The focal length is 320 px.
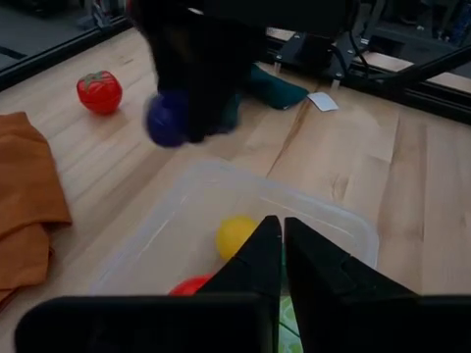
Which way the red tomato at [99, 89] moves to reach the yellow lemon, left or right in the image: right.
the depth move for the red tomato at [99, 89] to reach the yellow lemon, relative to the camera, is closer
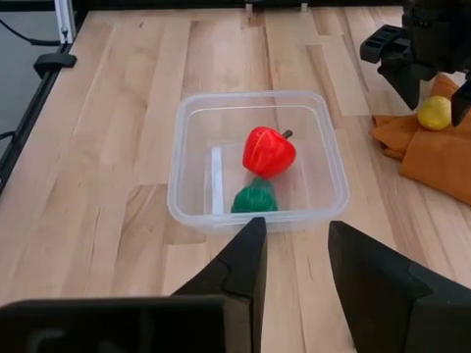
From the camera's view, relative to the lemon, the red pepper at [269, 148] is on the left.
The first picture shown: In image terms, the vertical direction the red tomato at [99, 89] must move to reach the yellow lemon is down.
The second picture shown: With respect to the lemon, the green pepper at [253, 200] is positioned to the left in the frame.
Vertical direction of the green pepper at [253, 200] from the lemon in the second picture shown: down
